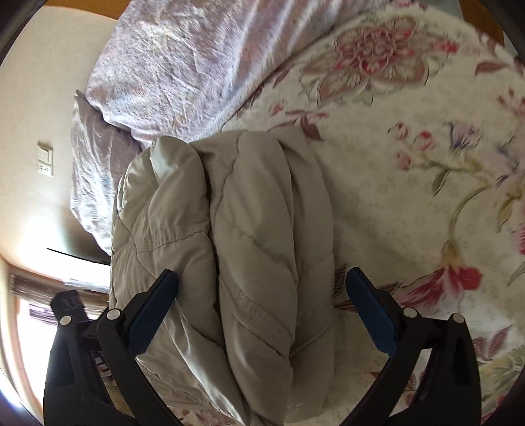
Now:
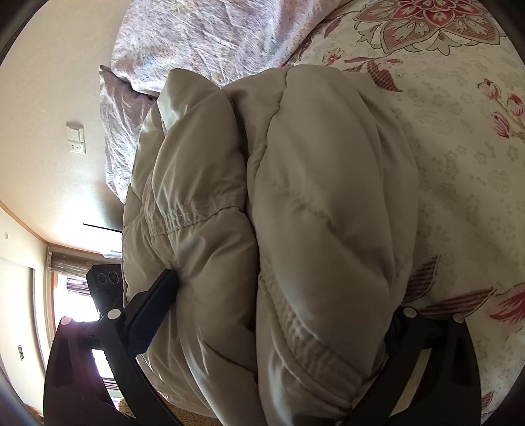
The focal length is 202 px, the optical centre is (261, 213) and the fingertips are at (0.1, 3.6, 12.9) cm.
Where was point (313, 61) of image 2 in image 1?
[262, 110]
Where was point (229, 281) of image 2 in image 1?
[202, 280]
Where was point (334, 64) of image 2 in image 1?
[277, 115]
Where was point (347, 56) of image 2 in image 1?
[288, 108]
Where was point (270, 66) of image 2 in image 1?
[226, 111]
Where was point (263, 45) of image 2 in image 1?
[222, 92]
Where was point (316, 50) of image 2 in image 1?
[265, 100]
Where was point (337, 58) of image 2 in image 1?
[280, 109]
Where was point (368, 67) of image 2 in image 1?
[301, 121]
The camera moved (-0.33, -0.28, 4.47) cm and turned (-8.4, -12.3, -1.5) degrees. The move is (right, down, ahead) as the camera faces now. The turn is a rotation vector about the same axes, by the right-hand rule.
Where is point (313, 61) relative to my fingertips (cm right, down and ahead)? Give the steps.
In image 1: (262, 110)
Lens distortion: too large to triangulate
Depth by eye ≈ 16.7 cm
Right of the camera ≈ 5.6 cm
Down from the camera ≈ -16.4 cm
Offset = (right, down, depth) - fingertips = (5.6, -16.4, 16.7) - (0.1, 3.6, 12.9) = (5.5, -20.0, 3.8) cm
Between the fingers? no
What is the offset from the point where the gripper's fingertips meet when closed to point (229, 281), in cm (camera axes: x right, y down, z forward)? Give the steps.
In image 1: (202, 280)
Lens distortion: too large to triangulate
Depth by eye ≈ 8.0 cm
Right of the camera = (x - centre x) × depth / focal length = (229 - 261) × 8.0 / 202 = -1.3 cm
Down from the camera = (y - centre y) × depth / focal length = (281 - 213) × 8.0 / 202 = 2.7 cm
Offset = (right, down, depth) - fingertips = (-1.3, 2.7, 8.0) - (0.1, 3.6, 12.9) = (-1.4, -0.9, -4.9) cm
Between the fingers? no
